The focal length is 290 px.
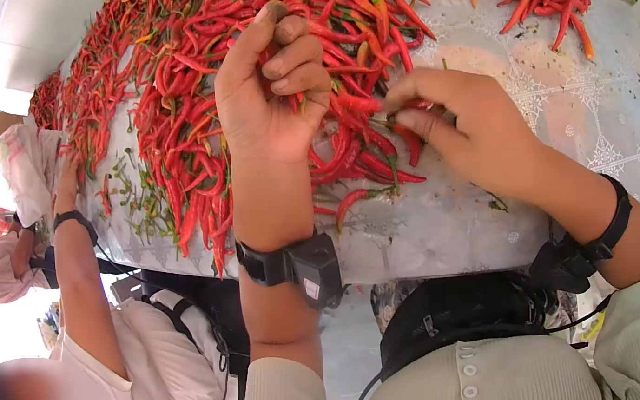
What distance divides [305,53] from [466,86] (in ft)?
0.342

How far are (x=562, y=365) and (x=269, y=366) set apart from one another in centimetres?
27.1

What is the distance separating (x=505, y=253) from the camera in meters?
0.226

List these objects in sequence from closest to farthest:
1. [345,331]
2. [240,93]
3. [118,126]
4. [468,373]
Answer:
1. [240,93]
2. [468,373]
3. [118,126]
4. [345,331]

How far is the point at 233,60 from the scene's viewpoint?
15.6 cm

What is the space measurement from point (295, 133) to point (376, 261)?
0.487ft

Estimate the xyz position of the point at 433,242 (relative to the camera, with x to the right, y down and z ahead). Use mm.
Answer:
(105, 41, 250)

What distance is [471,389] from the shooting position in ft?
0.579

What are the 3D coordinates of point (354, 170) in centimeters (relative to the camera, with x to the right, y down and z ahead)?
(3.2, -2.6, 25.9)

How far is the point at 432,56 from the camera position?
238mm

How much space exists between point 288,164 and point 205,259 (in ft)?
0.739

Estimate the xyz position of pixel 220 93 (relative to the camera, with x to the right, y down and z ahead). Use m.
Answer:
(-0.064, -0.067, 0.167)

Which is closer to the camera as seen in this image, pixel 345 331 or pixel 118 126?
pixel 118 126

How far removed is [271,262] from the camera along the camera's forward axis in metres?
0.225

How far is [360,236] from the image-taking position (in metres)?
0.274

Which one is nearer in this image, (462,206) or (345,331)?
(462,206)

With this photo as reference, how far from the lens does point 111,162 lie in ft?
1.477

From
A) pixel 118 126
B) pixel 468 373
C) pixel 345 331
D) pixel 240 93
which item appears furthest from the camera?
pixel 345 331

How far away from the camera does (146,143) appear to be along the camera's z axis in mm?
357

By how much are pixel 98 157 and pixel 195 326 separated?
429mm

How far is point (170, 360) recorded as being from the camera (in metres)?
0.456

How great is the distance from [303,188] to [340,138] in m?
0.073

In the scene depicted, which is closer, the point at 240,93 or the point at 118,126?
the point at 240,93
